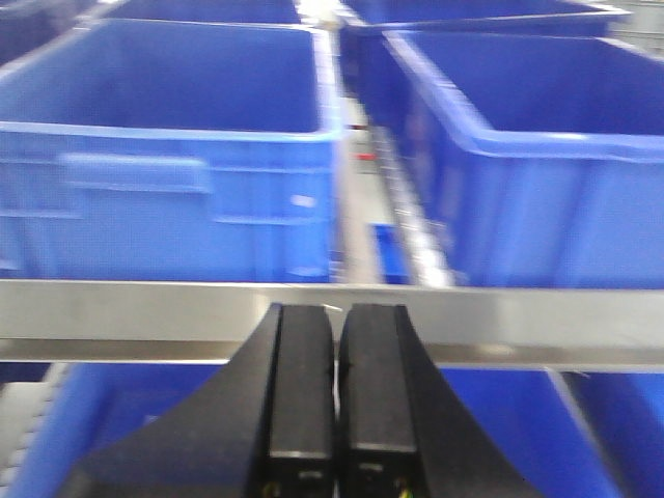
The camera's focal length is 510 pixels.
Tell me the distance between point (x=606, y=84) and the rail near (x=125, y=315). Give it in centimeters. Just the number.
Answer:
72.5
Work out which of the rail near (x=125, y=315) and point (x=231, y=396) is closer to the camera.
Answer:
point (x=231, y=396)
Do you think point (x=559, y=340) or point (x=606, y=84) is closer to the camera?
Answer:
point (x=559, y=340)
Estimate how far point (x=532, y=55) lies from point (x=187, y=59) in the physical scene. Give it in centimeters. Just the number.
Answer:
51.5
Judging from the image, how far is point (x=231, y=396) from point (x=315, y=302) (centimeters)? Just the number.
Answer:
39.9
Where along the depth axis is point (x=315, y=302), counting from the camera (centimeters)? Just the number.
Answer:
47.8
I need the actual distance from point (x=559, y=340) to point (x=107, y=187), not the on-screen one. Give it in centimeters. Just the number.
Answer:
44.5
